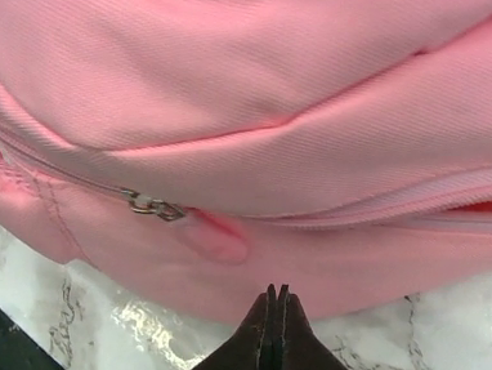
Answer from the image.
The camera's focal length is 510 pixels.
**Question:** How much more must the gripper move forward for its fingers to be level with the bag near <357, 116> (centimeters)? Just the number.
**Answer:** 1

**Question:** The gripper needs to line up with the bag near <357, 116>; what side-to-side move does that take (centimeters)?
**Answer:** 2 right

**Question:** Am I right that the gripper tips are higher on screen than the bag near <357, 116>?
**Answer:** no

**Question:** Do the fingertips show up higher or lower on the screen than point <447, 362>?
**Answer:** higher

